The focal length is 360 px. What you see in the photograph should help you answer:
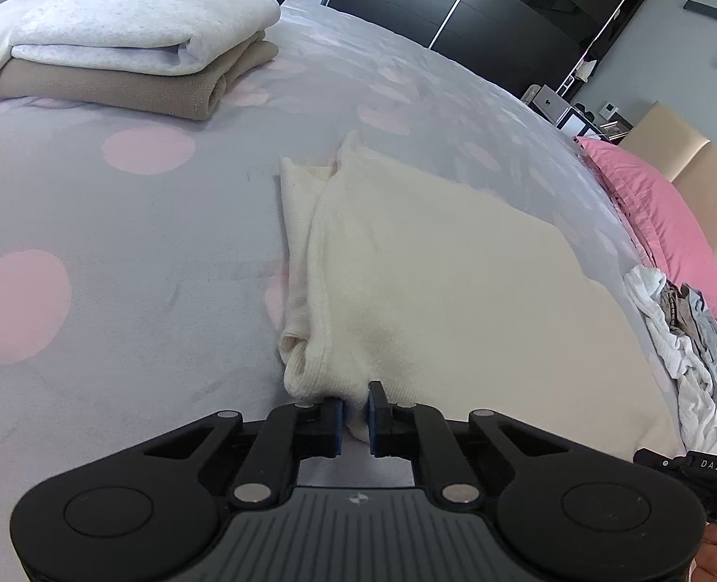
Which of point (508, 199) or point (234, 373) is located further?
point (508, 199)

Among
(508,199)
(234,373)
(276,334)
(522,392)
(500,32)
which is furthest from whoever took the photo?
(500,32)

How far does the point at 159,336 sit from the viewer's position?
15.0 centimetres

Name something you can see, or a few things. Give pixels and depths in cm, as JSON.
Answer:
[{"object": "bed", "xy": [133, 254], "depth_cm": 16.7}]

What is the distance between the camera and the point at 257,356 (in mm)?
165

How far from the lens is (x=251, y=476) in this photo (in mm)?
63

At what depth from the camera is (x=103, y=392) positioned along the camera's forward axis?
12.3cm

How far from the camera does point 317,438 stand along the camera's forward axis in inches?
3.73

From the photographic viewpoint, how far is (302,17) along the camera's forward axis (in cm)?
73.0

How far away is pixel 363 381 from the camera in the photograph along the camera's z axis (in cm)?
15.2

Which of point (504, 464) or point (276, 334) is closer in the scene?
point (504, 464)

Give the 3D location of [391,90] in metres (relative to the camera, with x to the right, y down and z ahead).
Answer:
(0.054, -0.332, 0.519)

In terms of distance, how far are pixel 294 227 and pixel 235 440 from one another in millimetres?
149

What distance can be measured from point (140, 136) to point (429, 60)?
1.02 meters

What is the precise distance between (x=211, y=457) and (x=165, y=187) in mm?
195

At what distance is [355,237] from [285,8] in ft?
3.23

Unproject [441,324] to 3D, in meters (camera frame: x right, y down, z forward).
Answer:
(0.049, 0.020, 0.205)

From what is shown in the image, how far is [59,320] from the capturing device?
128 mm
